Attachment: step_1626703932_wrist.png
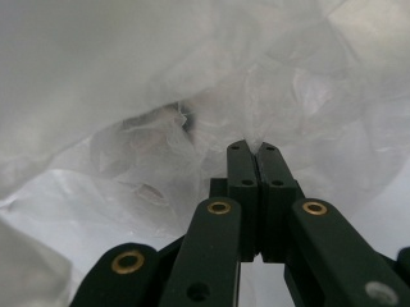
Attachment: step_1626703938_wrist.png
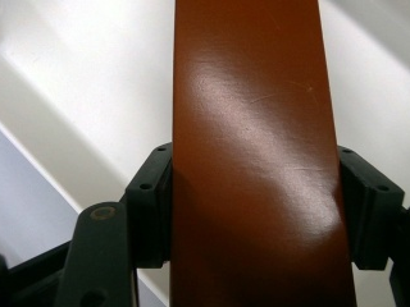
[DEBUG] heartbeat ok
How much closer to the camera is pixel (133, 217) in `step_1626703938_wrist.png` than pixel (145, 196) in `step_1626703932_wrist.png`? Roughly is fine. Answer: 98 millimetres.
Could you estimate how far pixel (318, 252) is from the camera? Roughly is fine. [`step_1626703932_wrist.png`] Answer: 55 millimetres.
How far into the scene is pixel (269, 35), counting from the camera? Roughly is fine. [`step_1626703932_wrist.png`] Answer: 187 millimetres.
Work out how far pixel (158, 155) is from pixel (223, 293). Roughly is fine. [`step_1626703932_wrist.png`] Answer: 133 millimetres.
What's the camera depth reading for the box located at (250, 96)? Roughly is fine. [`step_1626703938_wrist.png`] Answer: 88 millimetres.
